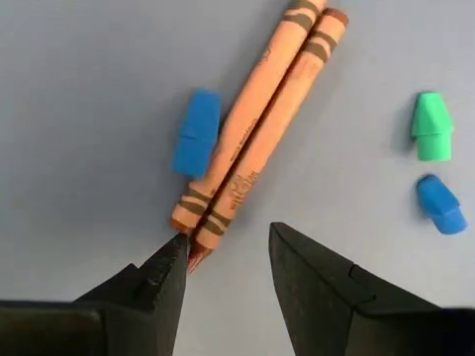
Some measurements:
**Question:** Before I go further, how long is the green stub @ (432,127), in cm? Leave out the unit.
**Answer:** 2.5

**Question:** Let me check the distance from the blue stub @ (437,199) to the brown crayon @ (301,15). Answer in cm. Leave out the unit.
**Answer:** 9.7

